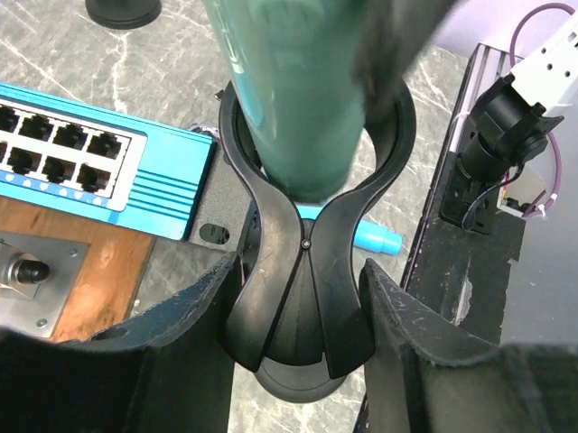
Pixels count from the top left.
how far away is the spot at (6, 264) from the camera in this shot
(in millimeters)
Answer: Around 362 millimeters.
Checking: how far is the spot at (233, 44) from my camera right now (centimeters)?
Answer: Maybe 6.3 centimeters.
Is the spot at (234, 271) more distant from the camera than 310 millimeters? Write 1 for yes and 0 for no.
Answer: 0
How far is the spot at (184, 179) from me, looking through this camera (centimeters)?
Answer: 15.3 centimeters, roughly.
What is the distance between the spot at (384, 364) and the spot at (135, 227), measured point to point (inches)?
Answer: That's roughly 4.1 inches.
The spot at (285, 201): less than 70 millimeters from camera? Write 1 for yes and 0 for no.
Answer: 0
